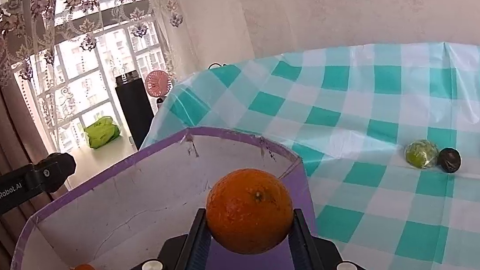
**Relative to where the dark fruit @ [449, 157] is, is the orange @ [248, 205] closer to the lens or farther from it?**
Closer.

**Does the dark fruit @ [449, 157] need to be pushed right or left to be horizontally centred in the photo?**
Left.

**left or right: which way does the orange @ [248, 205] go to reach the dark fruit @ [449, 157]?**
Right.

**Is the orange @ [248, 205] thinner than 2 cm in width? Return a boolean.**
False

**To land on the orange @ [248, 205], should the dark fruit @ [449, 157] move up or down on screen?**
Down.

